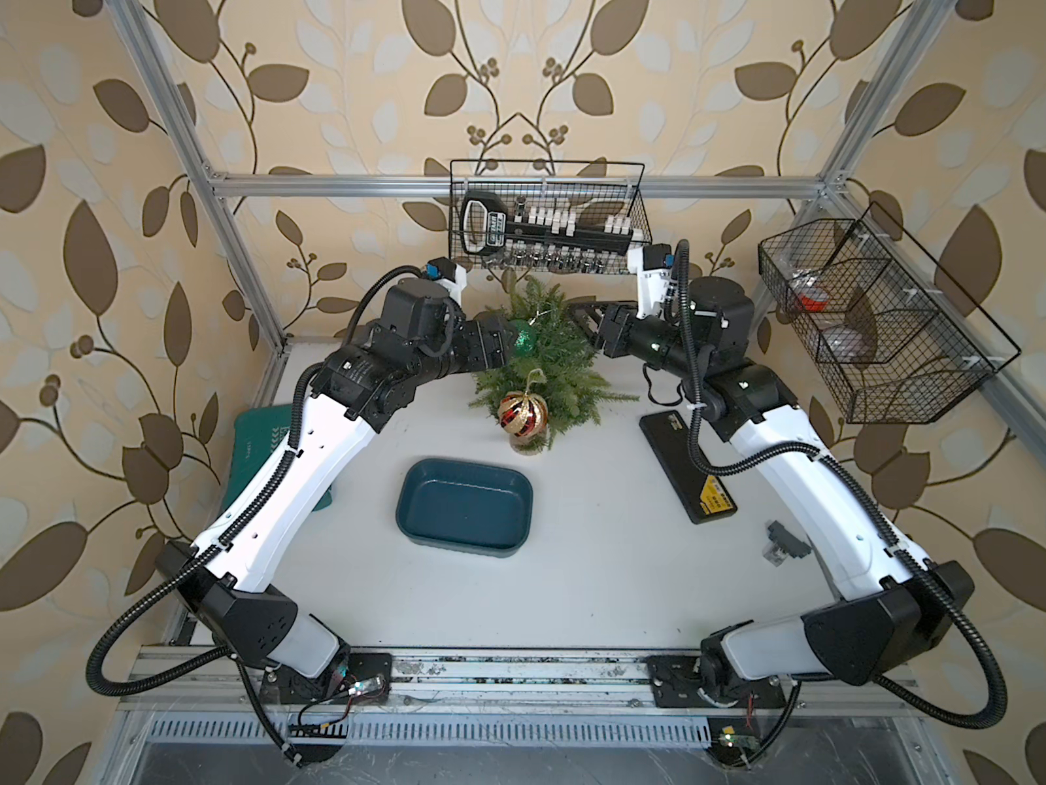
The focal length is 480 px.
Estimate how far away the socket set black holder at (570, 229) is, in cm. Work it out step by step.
True span ≈ 22.8 cm
Opposite edges: (505, 229), (635, 229)
Apparent span = 635 - 505 = 130 px
Distance from the camera = focal length · true span / apparent span = 480 · 22.8 / 130 = 84.2 cm
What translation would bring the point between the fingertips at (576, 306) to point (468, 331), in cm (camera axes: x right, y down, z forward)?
-15.5, 4.8, -9.6
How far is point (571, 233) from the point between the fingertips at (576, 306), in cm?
21.2
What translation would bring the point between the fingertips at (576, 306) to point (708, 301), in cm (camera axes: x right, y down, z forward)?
10.2, 2.7, -18.4
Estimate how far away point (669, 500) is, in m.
0.967
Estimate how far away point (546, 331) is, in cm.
76.2
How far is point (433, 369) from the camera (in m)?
0.550
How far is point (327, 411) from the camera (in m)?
0.459
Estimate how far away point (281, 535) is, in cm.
43.1
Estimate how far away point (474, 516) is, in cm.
92.9
